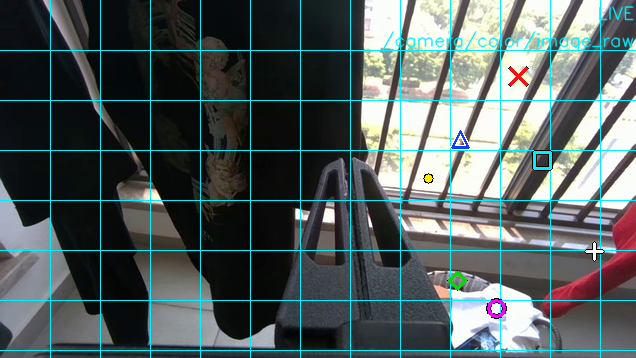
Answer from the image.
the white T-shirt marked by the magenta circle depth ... 89 centimeters.
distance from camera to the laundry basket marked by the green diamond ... 101 centimeters.
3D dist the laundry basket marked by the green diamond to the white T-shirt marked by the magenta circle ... 14 centimeters.
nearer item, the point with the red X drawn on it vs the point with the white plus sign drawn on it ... The point with the red X drawn on it.
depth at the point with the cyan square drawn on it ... 111 centimeters.
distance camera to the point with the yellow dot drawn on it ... 126 centimeters.
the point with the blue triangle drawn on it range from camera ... 113 centimeters.
